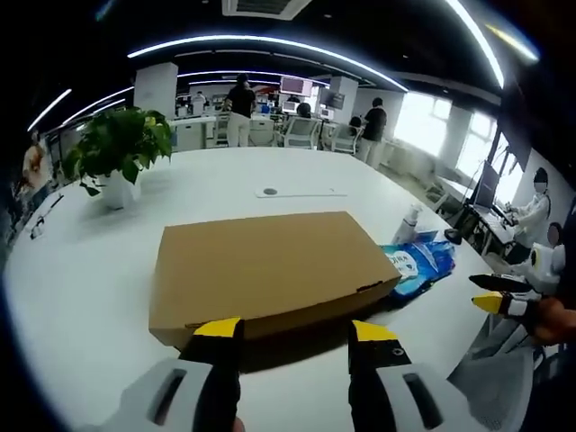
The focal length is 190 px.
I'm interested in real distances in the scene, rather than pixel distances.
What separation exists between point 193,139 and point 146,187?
253.2 centimetres

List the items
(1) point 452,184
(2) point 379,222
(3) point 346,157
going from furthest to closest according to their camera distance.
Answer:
(1) point 452,184 → (3) point 346,157 → (2) point 379,222

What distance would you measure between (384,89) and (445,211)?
14.233ft

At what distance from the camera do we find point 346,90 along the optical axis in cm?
419.7

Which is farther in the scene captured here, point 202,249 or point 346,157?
point 346,157

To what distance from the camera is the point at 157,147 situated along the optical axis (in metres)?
0.390

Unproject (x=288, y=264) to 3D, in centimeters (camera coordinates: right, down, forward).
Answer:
(-0.9, 3.3, 21.0)

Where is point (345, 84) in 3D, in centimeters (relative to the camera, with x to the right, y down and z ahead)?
(140.4, -435.0, 407.2)

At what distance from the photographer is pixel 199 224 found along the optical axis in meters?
0.241

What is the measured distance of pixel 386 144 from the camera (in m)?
3.657

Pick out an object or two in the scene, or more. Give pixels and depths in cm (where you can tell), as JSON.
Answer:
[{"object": "brown cardboard shoe box", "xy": [270, 270], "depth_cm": 20.0}, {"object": "potted plant", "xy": [117, 148]}, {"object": "round white table", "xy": [81, 297]}]

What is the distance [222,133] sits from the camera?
2.444 metres

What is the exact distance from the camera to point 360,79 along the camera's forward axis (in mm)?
3925

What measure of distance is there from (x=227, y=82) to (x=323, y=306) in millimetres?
7095

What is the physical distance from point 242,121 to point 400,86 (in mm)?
4161

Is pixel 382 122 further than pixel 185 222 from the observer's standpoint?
Yes

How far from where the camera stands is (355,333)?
0.095 meters

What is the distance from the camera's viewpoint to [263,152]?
0.882 m
